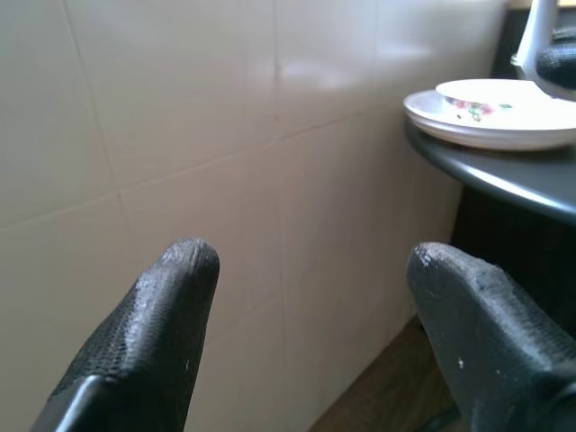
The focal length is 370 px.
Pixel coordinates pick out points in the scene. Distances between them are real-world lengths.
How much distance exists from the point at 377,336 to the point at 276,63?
71.8 centimetres

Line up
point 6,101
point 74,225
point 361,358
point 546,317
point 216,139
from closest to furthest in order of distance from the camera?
point 546,317 → point 6,101 → point 74,225 → point 216,139 → point 361,358

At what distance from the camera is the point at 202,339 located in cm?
9.0

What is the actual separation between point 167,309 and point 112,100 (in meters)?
0.263

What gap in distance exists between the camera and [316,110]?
18.14 inches

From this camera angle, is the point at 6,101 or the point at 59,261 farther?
the point at 59,261

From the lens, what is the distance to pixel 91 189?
0.957ft

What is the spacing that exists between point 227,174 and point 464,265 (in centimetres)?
33.1

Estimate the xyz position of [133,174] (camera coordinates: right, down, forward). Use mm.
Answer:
(-135, -35, 313)

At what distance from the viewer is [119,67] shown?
275mm

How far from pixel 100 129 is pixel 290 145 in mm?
222

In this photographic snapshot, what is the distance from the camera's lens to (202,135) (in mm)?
350

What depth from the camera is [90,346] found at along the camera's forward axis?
0.061m

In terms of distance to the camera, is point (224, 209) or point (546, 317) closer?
point (546, 317)

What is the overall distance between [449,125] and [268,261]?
275mm

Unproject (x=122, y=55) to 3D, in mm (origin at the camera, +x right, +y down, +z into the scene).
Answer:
(-127, -120, 274)

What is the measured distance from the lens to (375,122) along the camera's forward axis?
569 millimetres

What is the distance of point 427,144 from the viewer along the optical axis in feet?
1.459

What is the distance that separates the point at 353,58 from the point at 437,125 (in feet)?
0.482

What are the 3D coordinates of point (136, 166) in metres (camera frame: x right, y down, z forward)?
(-0.132, -0.041, 0.313)

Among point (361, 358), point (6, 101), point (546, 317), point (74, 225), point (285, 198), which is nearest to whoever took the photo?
point (546, 317)

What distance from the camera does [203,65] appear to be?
32.6 cm

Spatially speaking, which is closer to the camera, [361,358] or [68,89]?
[68,89]
